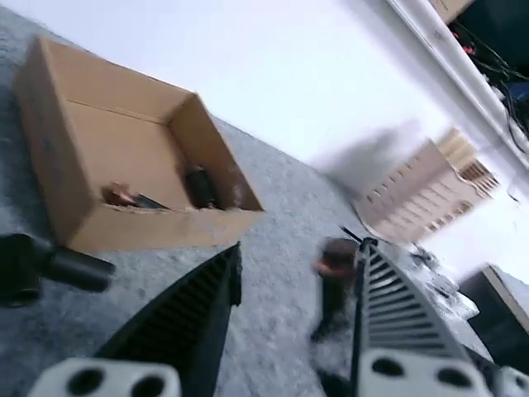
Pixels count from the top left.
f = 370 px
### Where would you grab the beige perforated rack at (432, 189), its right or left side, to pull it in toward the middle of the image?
left

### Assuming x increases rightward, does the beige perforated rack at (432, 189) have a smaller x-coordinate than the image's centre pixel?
no

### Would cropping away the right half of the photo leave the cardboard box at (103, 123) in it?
yes

